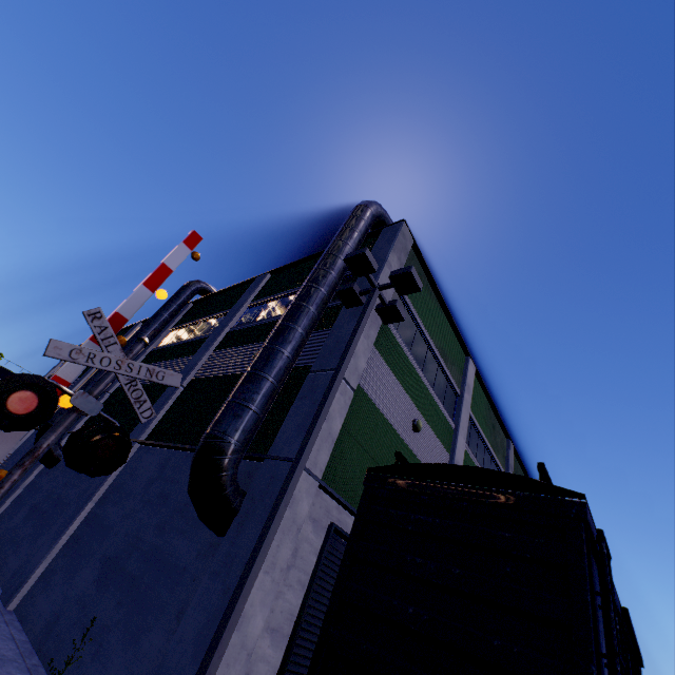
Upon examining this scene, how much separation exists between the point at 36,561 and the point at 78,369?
358 inches

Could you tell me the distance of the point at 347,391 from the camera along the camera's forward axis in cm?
883

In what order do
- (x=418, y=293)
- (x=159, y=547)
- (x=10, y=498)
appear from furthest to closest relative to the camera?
(x=10, y=498) > (x=418, y=293) > (x=159, y=547)

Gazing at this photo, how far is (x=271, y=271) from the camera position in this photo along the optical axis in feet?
58.5

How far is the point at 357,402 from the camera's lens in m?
9.45

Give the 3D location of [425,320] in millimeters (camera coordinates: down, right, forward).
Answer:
(-719, 3641, 13953)

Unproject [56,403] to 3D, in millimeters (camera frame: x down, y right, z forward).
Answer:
(906, -3862, 4637)

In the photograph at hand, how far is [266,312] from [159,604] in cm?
1050

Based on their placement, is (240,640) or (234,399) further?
(234,399)

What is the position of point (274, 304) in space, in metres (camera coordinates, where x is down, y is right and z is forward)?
(-1.49, -2.82, 15.16)

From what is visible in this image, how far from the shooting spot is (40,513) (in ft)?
41.1

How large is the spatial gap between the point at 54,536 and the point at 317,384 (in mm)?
9665

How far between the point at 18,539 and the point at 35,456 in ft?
38.7

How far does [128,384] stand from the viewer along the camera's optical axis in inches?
215

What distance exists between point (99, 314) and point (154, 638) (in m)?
5.91

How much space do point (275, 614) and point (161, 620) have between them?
6.93ft

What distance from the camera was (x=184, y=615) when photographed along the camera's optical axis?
6.15m

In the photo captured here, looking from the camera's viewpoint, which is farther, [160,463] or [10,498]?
[10,498]

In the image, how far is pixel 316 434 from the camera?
659cm

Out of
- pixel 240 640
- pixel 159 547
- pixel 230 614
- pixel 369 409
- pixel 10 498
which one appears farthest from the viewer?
pixel 10 498

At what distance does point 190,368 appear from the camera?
1416 cm

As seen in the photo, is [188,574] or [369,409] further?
[369,409]

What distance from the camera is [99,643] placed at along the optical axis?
673cm
